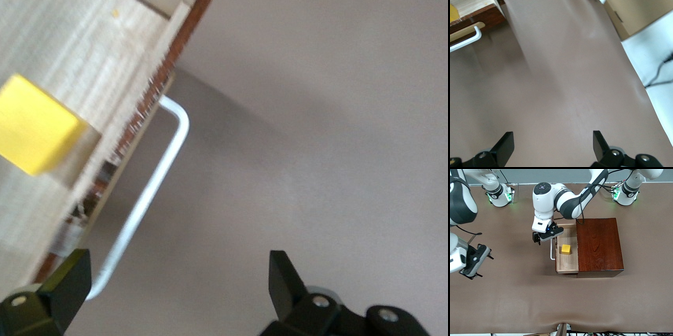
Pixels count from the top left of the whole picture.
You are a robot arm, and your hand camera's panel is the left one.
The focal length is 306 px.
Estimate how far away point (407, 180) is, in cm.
43.5
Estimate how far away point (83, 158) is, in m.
0.25
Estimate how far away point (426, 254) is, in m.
0.44
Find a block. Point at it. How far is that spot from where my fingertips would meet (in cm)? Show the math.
Where the fingertips would meet: pixel (179, 266), depth: about 16.4 cm
Block: pixel (28, 124), depth: about 19.9 cm
Ahead = object depth - fingertip depth = 19.9 - 16.4 = 3.5 cm
Right of the fingertips: about -10.2 cm
Down from the fingertips: about -8.0 cm
Total distance = sqrt(ahead^2 + right^2 + down^2) = sqrt(3.5^2 + (-10.2)^2 + (-8.0)^2) = 13.4 cm
